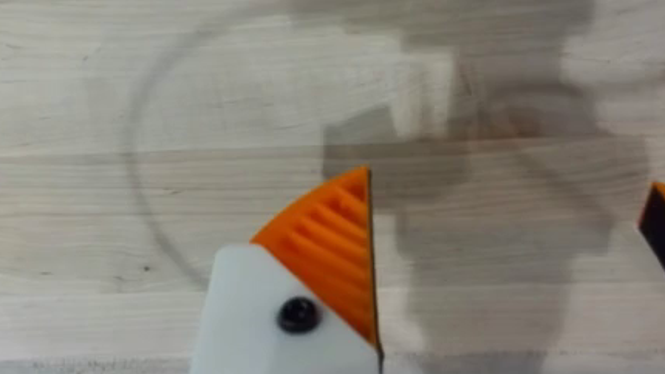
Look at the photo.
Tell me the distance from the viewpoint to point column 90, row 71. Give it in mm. It's 352 mm away.
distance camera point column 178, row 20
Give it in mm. It's about 340 mm away.
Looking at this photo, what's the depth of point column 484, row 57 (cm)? About 32.0 cm.
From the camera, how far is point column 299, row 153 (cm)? Looks like 34.5 cm.
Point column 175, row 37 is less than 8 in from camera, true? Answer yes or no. No.
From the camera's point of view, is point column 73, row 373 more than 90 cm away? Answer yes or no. No.
